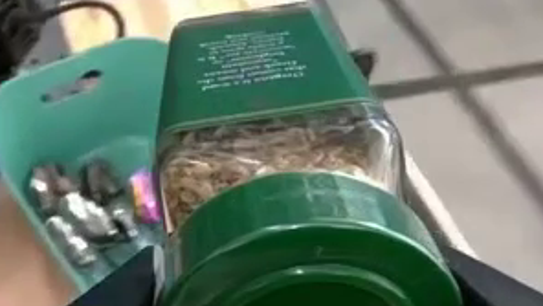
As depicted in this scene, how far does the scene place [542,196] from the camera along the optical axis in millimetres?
1877

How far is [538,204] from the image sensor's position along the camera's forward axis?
1.86 m

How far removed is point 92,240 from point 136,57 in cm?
16.8

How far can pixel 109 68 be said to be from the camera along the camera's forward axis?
0.53m

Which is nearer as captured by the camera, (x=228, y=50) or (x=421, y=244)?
(x=421, y=244)

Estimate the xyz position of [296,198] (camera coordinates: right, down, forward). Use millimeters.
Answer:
(3, 6, 84)

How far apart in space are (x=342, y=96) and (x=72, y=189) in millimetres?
463

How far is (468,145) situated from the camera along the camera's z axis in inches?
76.96

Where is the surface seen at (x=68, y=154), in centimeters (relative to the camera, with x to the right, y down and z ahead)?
(-19.2, 0.2, 55.8)

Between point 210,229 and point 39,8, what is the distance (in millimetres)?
539

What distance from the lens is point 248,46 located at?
132mm

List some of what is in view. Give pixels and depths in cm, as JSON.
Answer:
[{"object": "green-lidded spice jar", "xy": [279, 217], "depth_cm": 8.1}]

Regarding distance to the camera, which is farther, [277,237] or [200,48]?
[200,48]

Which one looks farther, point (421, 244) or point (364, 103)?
point (364, 103)

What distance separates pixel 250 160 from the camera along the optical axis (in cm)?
9.9

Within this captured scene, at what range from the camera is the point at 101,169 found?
21.71 inches

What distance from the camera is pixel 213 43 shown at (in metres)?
0.14
